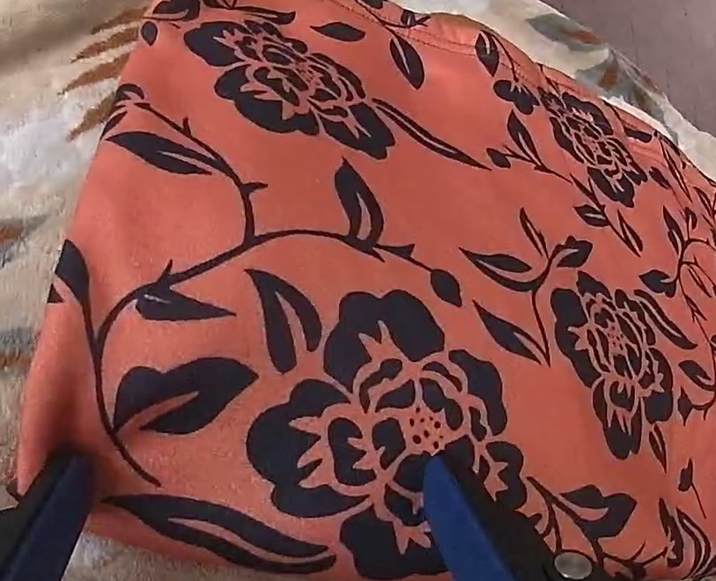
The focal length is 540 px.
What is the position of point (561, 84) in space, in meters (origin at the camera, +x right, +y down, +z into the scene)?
(0.126, -0.122, 0.292)

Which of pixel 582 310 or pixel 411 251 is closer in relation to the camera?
pixel 411 251

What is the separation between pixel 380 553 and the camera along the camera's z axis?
0.116 meters

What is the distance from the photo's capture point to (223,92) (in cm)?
15.1

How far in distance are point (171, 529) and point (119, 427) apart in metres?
0.025

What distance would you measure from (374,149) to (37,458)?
0.449 ft

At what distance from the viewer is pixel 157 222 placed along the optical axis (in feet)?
0.376

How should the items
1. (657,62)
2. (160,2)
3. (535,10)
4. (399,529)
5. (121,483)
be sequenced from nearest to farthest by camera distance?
(121,483) → (399,529) → (160,2) → (535,10) → (657,62)

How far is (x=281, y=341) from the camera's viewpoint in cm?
11.7

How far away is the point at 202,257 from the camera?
11.5 centimetres

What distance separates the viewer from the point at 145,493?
0.098 m

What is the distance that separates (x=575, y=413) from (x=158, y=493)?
0.125 metres

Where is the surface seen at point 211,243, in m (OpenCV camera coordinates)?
(-0.033, -0.011, 0.118)

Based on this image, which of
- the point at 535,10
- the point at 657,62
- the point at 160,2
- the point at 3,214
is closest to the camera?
the point at 3,214

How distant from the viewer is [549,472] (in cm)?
14.4

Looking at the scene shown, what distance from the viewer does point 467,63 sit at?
246 mm

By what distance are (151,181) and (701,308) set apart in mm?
262

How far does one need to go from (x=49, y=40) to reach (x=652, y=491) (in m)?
0.292

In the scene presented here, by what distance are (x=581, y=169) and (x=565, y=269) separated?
0.081 meters

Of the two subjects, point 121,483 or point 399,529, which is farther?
point 399,529

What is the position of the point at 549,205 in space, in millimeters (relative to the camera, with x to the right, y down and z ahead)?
(81, -35, 214)

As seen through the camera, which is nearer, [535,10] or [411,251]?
[411,251]

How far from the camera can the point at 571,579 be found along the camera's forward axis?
72 millimetres
